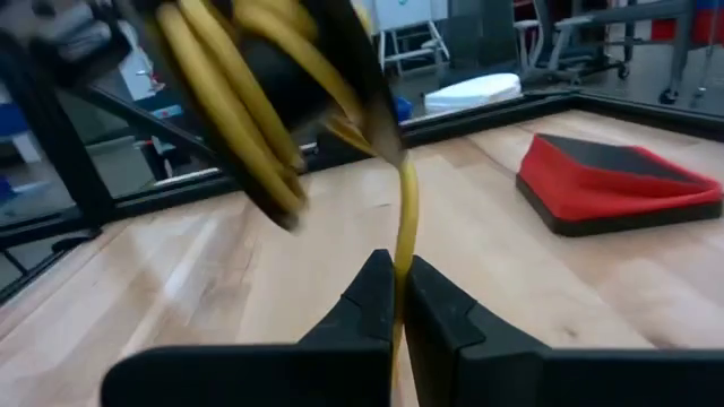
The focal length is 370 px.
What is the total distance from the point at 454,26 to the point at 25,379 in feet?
10.229

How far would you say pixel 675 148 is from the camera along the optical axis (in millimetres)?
357

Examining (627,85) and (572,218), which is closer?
(572,218)

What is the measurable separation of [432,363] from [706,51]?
3575 mm

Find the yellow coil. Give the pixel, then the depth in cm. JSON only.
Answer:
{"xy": [232, 96], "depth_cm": 7.3}

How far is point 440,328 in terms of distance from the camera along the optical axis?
0.221 ft

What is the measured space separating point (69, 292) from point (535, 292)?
0.422 metres

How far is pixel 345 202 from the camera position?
41.4 centimetres

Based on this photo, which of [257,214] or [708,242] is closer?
[708,242]

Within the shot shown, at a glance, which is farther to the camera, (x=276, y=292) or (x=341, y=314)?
(x=276, y=292)

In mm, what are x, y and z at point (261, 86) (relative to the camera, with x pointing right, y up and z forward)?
(-21, 25, 77)

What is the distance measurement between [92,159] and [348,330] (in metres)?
0.596

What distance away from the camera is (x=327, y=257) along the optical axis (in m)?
0.314

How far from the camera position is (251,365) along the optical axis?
35 millimetres

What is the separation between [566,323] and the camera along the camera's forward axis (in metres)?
0.196

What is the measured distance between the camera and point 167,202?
0.538 metres

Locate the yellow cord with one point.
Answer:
(404, 215)

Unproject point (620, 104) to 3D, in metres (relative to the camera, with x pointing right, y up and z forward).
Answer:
(0.325, 0.128, 0.460)

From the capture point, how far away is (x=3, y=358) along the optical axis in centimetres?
28.1
